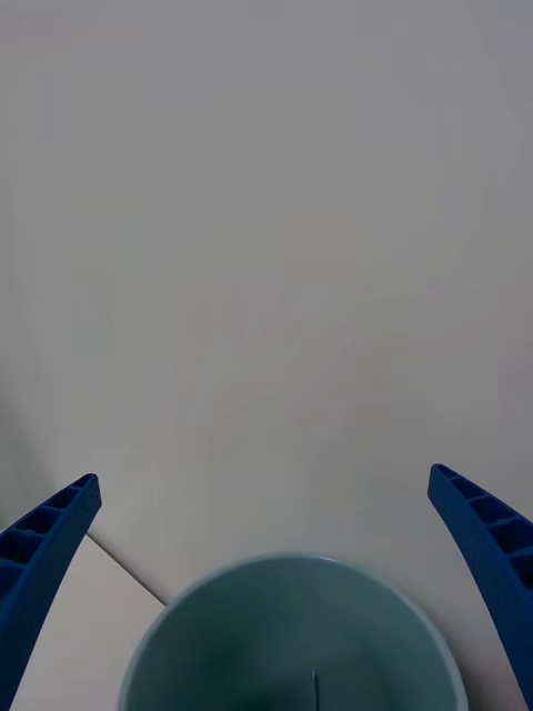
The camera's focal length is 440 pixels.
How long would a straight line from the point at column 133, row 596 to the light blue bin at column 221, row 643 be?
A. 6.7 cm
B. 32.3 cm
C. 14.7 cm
B
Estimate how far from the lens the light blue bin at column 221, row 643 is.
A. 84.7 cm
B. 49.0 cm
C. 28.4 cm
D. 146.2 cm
C
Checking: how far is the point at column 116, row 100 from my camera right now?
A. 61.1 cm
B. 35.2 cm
B
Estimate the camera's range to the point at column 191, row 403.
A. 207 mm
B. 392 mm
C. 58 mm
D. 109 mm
B
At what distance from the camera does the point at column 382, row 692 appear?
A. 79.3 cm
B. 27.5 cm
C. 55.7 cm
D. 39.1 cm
B
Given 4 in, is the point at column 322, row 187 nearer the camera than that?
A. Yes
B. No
B
